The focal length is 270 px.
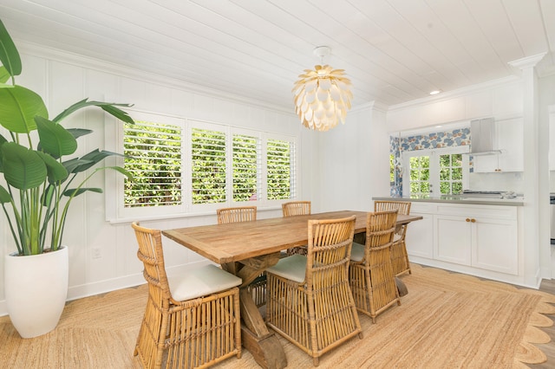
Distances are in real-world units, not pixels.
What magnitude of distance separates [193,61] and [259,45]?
2.48ft

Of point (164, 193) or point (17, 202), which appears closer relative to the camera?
point (17, 202)

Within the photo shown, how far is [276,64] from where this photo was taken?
288 centimetres

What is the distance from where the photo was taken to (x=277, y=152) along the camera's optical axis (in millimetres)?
4391

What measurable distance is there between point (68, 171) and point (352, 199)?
3730 mm

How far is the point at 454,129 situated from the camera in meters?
6.25

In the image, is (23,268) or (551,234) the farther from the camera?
(551,234)

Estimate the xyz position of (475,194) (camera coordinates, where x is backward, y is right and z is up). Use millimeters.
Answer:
(-5168, 3728, -188)

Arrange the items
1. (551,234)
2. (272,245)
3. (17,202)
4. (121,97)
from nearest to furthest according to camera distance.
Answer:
(272,245)
(17,202)
(121,97)
(551,234)

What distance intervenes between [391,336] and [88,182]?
308cm

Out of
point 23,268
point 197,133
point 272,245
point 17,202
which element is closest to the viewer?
point 272,245

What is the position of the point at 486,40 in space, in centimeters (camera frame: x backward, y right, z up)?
(-245, 187, 129)

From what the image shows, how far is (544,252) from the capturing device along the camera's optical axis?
3227 mm

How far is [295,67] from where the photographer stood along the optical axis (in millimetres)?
2971

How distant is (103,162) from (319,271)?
2495mm

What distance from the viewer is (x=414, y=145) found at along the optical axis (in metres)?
6.98

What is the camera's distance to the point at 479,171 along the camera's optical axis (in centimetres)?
503

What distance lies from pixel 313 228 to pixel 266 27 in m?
1.64

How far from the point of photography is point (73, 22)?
2129 mm

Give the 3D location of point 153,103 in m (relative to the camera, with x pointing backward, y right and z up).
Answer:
(-3.17, -1.44, 0.94)

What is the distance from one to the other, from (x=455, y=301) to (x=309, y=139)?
3159mm

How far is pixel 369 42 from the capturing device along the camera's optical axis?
2438 millimetres

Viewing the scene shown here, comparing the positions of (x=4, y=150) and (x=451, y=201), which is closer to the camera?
(x=4, y=150)
